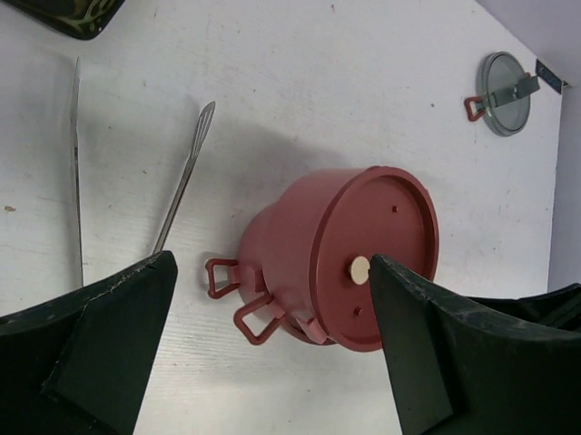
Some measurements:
The stacked bowls near [363, 254] is how far from the grey lid near [502, 82], in cm? No need to be exact. Leave out the unit. Answer: 51
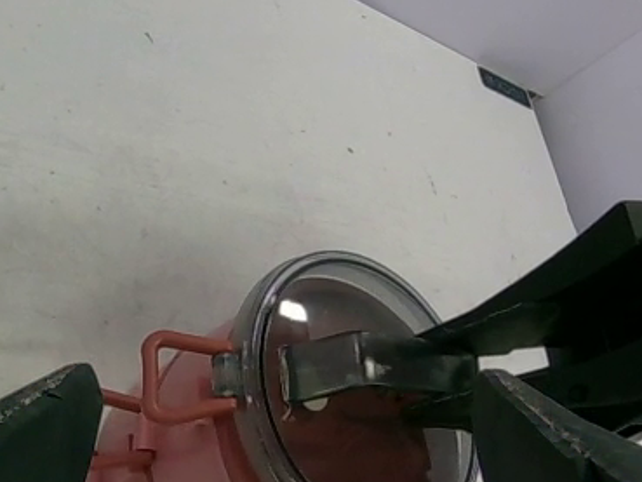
The point at [569, 227] is how far from the point at [460, 352], in cm? No need to be exact. Leave out the unit. Answer: 63
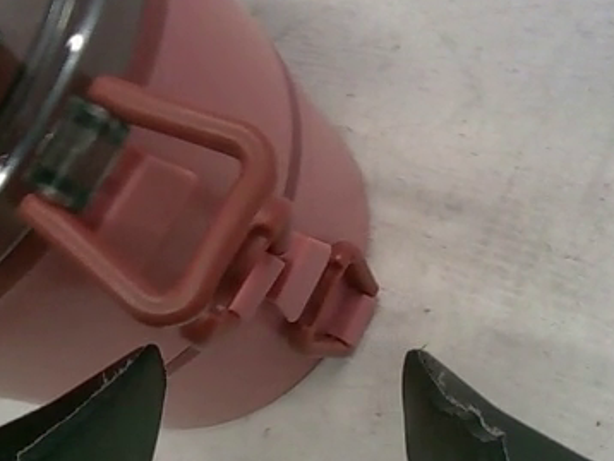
The point at [131, 264] is how far from the point at [264, 443], in cm? No need to be exact. Leave out the unit. Answer: 14
